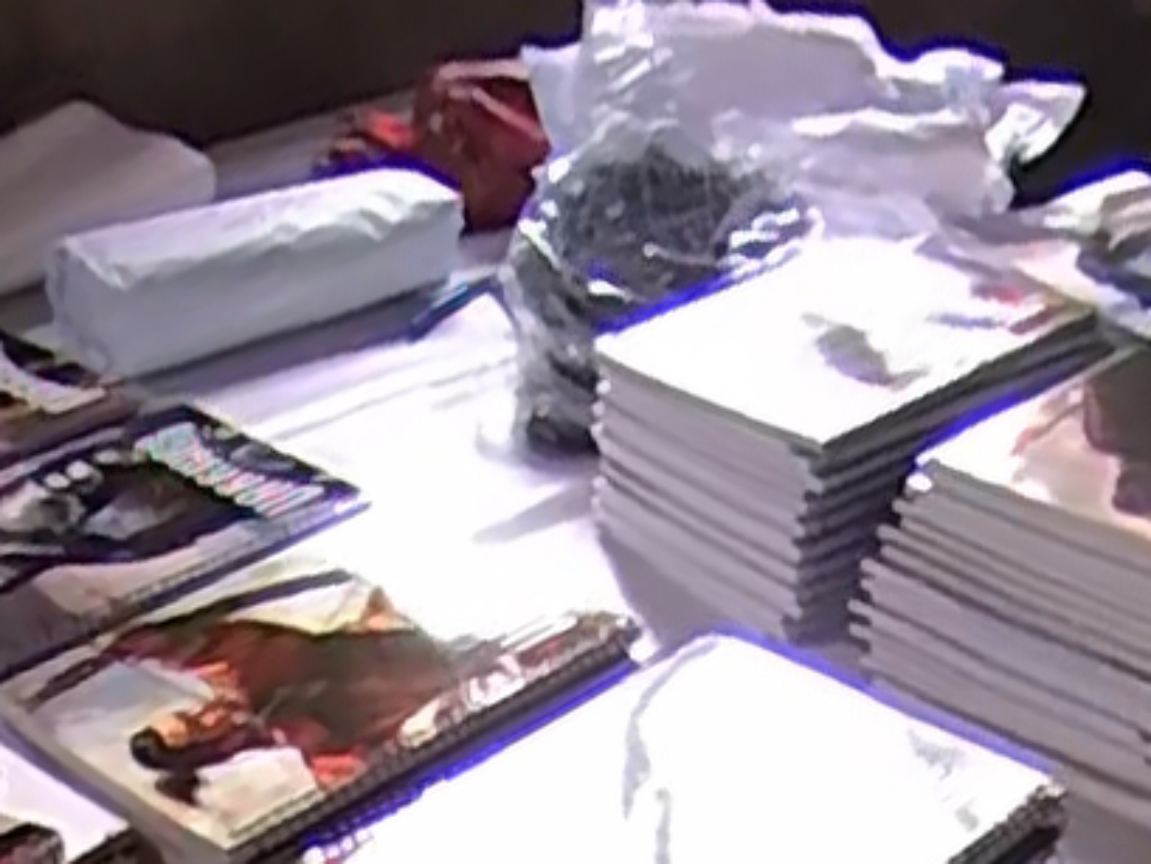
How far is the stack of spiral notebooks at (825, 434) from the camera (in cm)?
95.3
